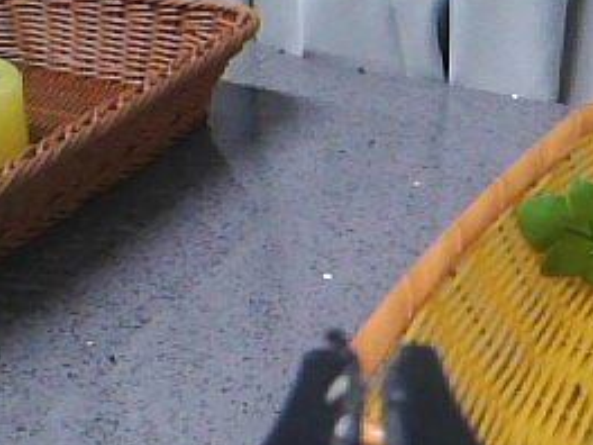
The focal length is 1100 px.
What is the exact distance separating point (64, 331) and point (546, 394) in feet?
0.69

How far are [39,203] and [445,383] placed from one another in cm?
45.6

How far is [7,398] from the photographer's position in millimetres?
461

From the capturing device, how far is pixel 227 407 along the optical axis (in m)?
0.45

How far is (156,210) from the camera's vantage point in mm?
592

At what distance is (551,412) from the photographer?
42.7 cm

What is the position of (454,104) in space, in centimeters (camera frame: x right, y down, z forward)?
(10.4, -7.7, 71.0)

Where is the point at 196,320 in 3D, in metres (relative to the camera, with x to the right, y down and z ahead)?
(-0.045, 0.044, 0.505)

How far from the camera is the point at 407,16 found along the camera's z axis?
2.406ft

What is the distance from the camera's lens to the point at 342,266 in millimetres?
541

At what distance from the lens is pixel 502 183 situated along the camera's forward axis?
46.9cm

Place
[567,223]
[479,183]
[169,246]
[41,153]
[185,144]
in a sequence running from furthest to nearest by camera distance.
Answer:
[185,144] > [479,183] > [169,246] > [41,153] > [567,223]

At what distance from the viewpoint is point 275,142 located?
66.6cm

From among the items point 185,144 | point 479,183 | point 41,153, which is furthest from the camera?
point 185,144

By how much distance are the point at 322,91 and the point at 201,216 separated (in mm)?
183

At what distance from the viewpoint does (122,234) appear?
0.57 m

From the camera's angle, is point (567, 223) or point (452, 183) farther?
point (452, 183)

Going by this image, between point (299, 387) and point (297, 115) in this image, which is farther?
point (297, 115)

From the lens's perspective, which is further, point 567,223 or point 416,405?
point 567,223

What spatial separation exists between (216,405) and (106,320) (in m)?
0.08

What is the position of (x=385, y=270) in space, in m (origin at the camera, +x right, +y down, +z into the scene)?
(0.043, 0.023, 0.539)

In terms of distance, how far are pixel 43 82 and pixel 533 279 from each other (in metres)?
0.39

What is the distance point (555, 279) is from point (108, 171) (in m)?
0.24
